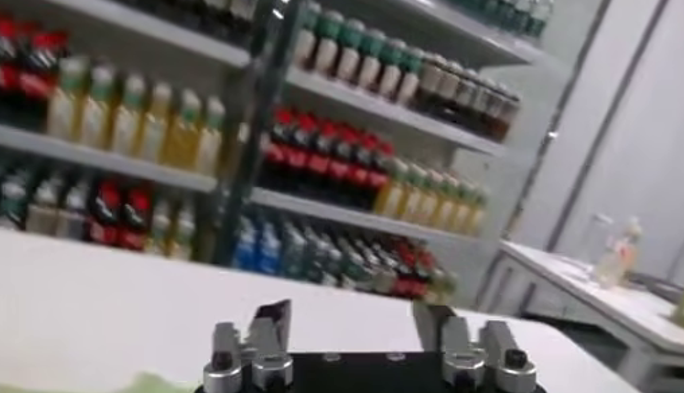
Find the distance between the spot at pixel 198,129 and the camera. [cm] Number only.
121.3
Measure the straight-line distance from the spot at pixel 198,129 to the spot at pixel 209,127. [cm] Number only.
3.0
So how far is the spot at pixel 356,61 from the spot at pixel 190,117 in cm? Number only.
51.0
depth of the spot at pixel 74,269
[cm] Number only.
44.6
